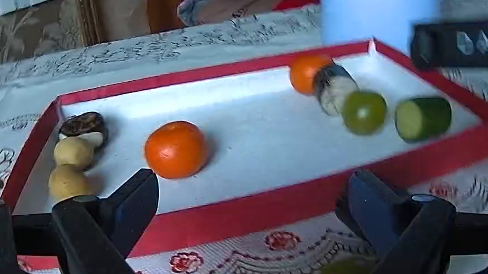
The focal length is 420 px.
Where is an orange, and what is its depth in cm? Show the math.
Location: (175, 149)
Endpoints: (159, 128), (193, 173)
Size in pixels = √((193 - 159)² + (173 - 128)²) = 56 px
Actual size ≈ 3.9 cm
Distance from the camera = focal length × actual size / size in pixels = 420 × 3.9 / 56 = 29.2 cm
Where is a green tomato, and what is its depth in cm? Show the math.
Location: (363, 114)
Endpoints: (359, 134), (368, 90)
Size in pixels = √((368 - 359)² + (134 - 90)²) = 45 px
Actual size ≈ 3.3 cm
Distance from the camera = focal length × actual size / size in pixels = 420 × 3.3 / 45 = 30.8 cm
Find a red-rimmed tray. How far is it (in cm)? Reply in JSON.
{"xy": [281, 162], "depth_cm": 28.7}
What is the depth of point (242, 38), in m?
0.596
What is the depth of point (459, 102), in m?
0.295
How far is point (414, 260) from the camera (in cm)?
7.0
